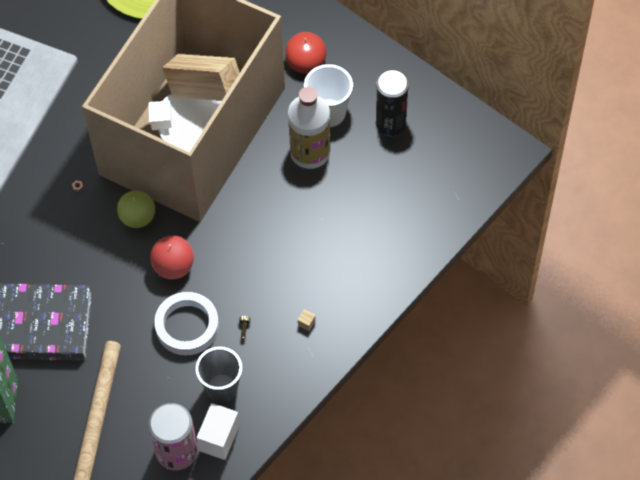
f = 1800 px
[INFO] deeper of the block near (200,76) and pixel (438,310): Pixel (438,310)
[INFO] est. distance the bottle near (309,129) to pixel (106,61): 0.44 m
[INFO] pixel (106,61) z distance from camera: 3.19 m
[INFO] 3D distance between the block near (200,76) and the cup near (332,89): 0.24 m
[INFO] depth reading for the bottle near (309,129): 2.97 m
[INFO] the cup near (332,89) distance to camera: 3.12 m
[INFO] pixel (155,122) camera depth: 3.06 m
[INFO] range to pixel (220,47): 3.14 m
